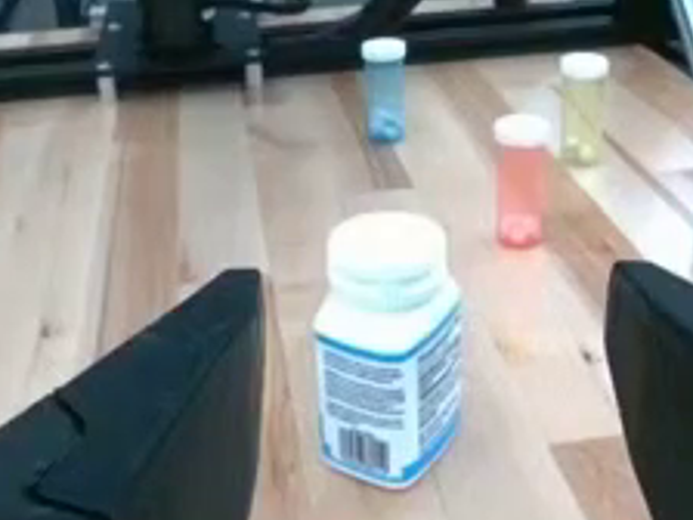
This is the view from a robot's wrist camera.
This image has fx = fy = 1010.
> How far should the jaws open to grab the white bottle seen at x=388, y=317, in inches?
I'd put it at 1.9 inches.
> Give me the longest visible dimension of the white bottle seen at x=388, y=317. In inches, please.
around 3.6 inches
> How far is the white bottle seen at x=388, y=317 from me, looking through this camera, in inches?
Maybe 12.5 inches.
